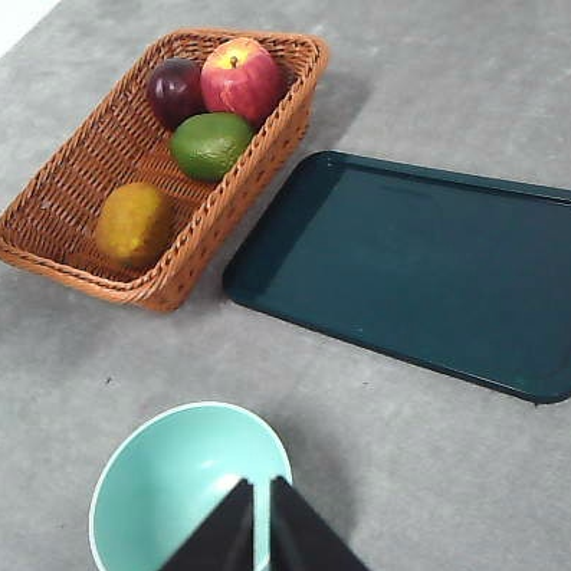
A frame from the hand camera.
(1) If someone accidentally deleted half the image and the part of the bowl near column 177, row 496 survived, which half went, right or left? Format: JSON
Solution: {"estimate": "right"}
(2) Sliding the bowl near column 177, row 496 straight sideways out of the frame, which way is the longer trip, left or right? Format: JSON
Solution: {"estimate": "right"}
